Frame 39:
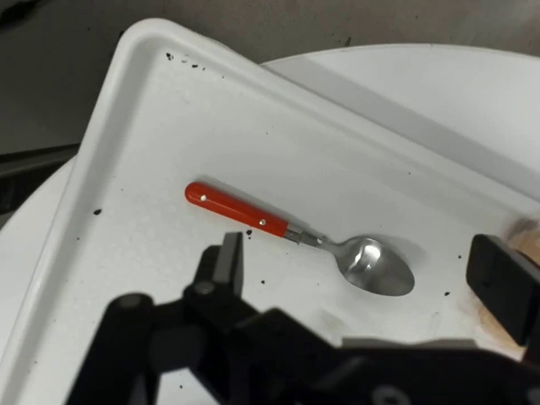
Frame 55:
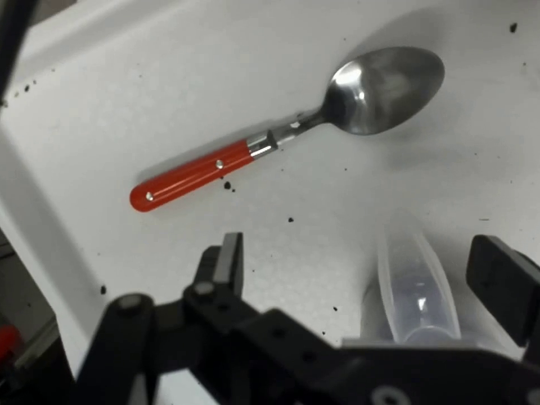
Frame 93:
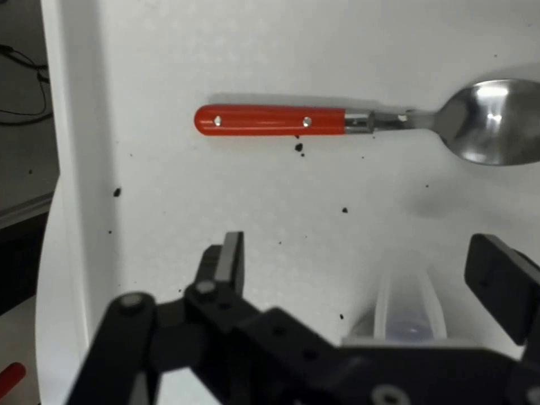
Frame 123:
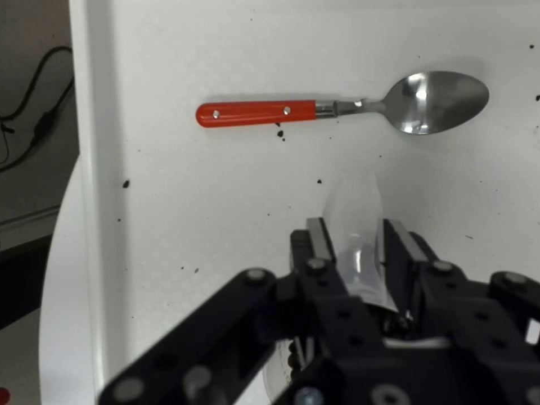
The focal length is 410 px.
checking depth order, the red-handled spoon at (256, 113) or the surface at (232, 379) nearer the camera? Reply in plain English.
the surface at (232, 379)

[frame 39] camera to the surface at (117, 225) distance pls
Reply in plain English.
I'd estimate 13.9 inches.

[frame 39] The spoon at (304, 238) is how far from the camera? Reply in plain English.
Approximately 13.4 inches.

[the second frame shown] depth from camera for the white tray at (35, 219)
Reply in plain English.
The camera is 11.1 inches from the white tray at (35, 219).

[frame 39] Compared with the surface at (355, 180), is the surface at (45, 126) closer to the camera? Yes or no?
no

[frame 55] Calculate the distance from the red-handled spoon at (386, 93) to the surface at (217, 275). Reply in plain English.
My estimate is 5.5 inches.

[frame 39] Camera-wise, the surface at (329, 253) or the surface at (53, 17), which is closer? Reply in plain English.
The surface at (329, 253) is nearer the lens.

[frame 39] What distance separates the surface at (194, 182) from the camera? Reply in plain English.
13.2 inches.

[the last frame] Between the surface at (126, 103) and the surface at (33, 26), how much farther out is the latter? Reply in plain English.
by 32.7 inches

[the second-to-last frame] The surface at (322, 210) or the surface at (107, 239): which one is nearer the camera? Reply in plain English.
The surface at (322, 210), by the look of it.

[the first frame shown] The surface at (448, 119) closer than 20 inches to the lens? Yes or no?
yes

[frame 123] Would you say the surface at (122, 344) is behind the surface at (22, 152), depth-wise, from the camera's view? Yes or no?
no

